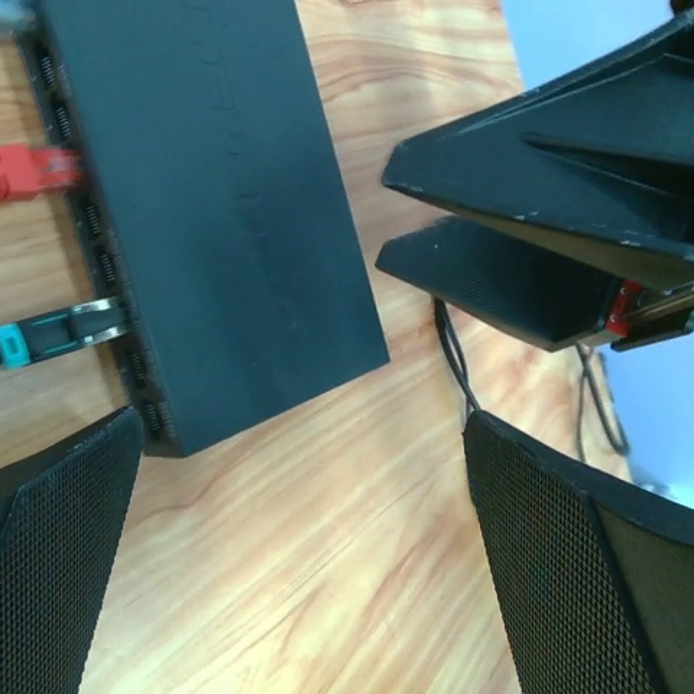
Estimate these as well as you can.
The teal-collared black plug near [46, 336] on the left side of the tool? Reply YES or NO. YES.
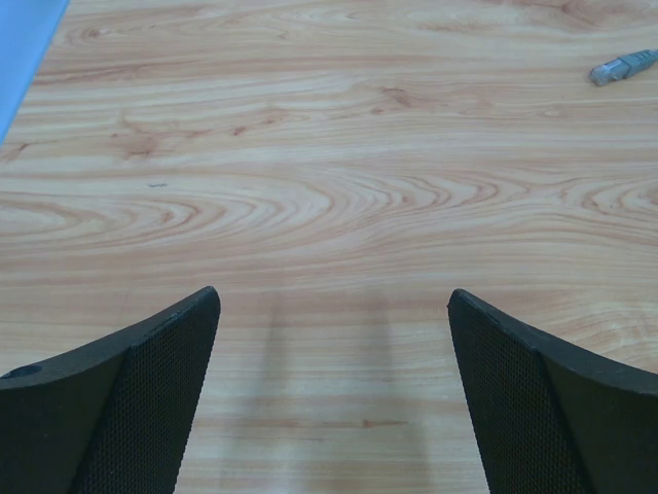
The grey plug near [627, 66] on the left side of the tool? Reply YES or NO. NO.
